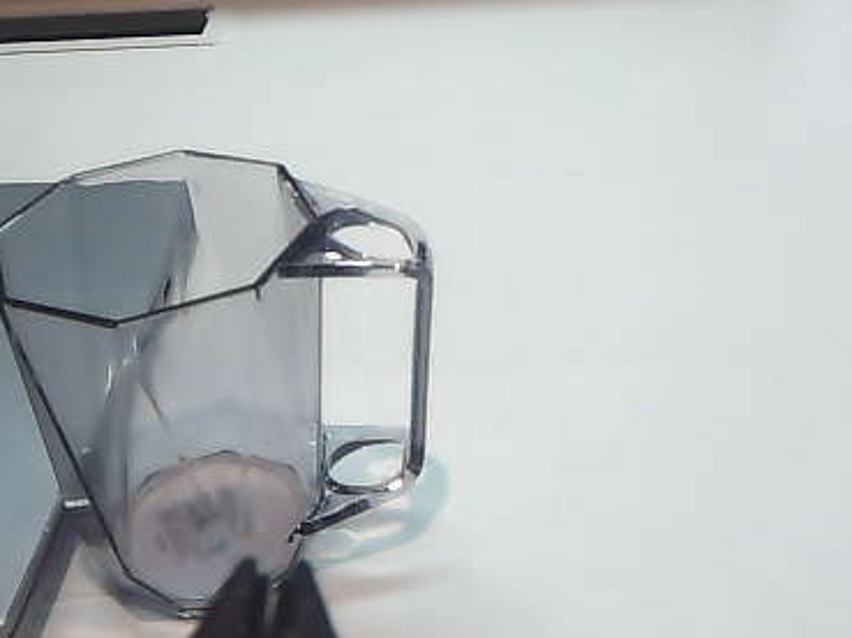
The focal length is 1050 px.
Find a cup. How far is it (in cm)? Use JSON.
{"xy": [160, 278], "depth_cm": 30.9}
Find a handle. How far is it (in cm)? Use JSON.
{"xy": [312, 257], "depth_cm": 24.3}
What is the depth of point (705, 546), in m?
0.289
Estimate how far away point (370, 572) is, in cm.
28.8
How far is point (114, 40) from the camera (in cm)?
65.7
